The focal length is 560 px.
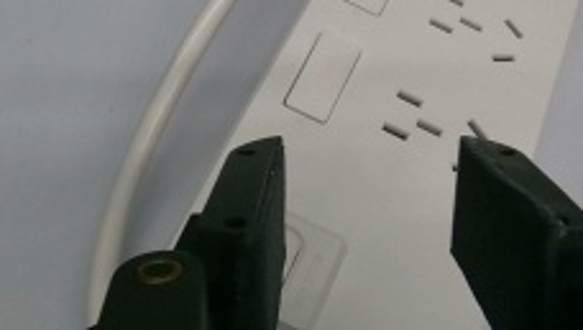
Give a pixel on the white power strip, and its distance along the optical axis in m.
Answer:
[430,116], 0.166 m

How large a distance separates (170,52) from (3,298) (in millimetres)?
90

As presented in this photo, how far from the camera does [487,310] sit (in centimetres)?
9.1

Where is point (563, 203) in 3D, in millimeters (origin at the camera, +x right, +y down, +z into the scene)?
(40, 6, 78)

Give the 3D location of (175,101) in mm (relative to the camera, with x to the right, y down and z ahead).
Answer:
(-32, -18, 158)

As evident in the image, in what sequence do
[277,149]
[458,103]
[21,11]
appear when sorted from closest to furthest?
[277,149] → [458,103] → [21,11]

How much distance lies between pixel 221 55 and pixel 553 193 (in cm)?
13.5

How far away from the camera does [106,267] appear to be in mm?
151

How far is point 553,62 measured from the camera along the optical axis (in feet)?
0.59

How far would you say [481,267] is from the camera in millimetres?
93

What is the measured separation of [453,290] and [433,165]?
3.6 centimetres

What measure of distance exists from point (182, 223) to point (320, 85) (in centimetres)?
5.8

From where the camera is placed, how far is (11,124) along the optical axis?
175 millimetres

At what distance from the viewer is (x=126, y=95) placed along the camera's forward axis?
18.3cm

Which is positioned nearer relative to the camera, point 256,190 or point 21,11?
point 256,190

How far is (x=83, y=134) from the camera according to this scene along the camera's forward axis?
0.18 m

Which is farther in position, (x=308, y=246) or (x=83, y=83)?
(x=83, y=83)

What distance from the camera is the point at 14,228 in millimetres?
164
